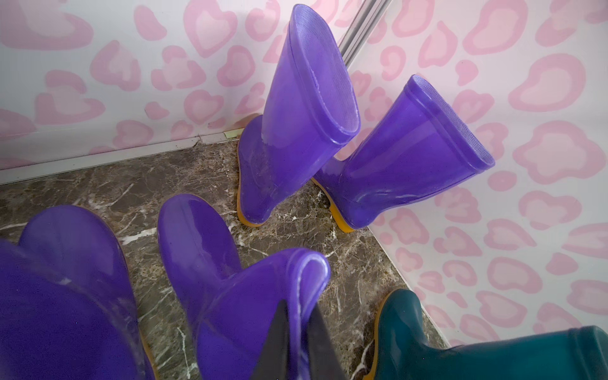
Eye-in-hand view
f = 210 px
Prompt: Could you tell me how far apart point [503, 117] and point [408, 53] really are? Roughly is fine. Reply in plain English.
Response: Close to 8 inches.

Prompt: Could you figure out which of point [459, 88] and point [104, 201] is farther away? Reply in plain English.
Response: Point [459, 88] lies farther out.

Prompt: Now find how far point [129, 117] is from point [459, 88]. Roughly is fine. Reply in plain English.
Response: My estimate is 22 inches.

